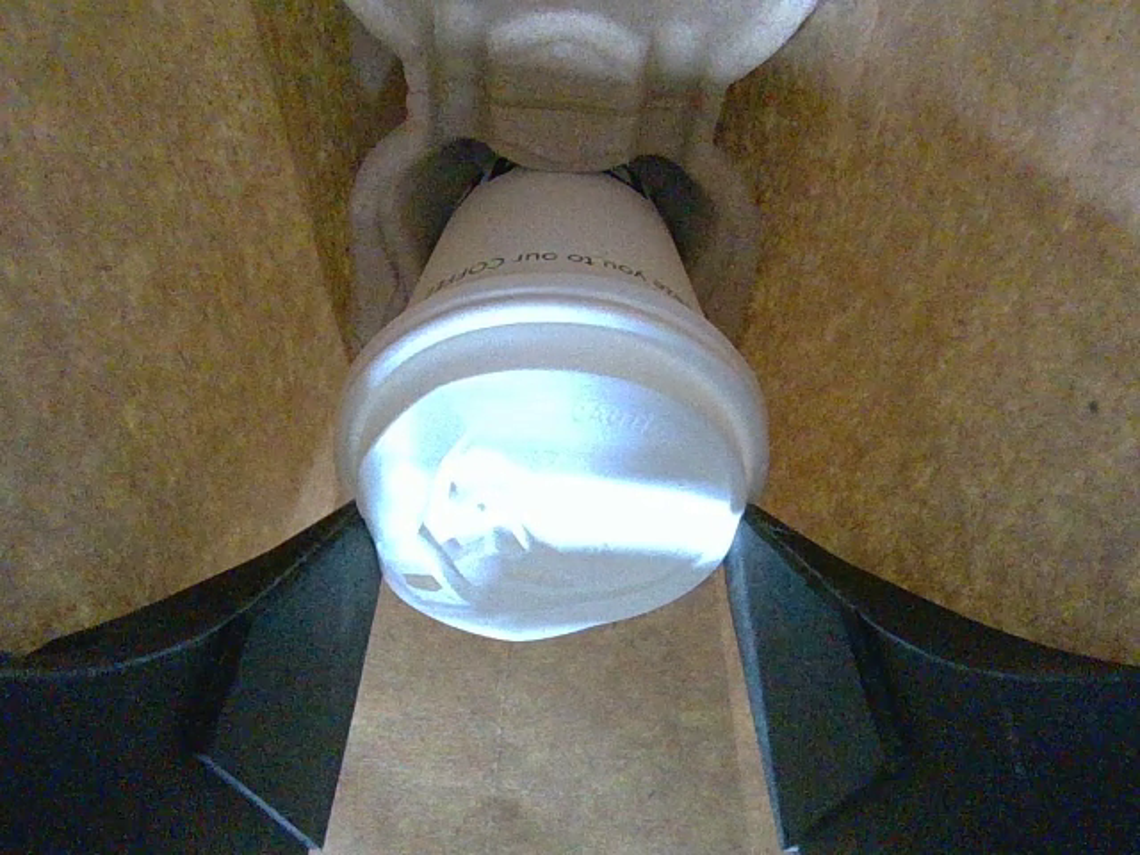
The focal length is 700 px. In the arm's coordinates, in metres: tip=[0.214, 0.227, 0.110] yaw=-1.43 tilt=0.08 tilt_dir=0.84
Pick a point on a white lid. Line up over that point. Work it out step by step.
White lid: pixel (556, 440)
Going straight down, the gripper lands at: (552, 513)
Error right in the picture ~ 0.002 m
Error up in the picture ~ 0.042 m
Picture right, in the arm's axes = (cos(yaw), sin(yaw)) = (cos(-1.43), sin(-1.43)) = (0.140, -0.990)
Picture up, in the arm's axes = (-sin(yaw), cos(yaw)) = (0.990, 0.140)
Move = error right * picture right + error up * picture up = 0.002 * (0.140, -0.990) + 0.042 * (0.990, 0.140) = (0.042, 0.004) m
New position = tip + move = (0.214, 0.227) + (0.042, 0.004) = (0.256, 0.231) m
Distance to move = sqrt(0.042**2 + 0.004**2) = 0.042 m
Lined up before moving (within 0.02 m)? 0.042 >= 0.02, so no
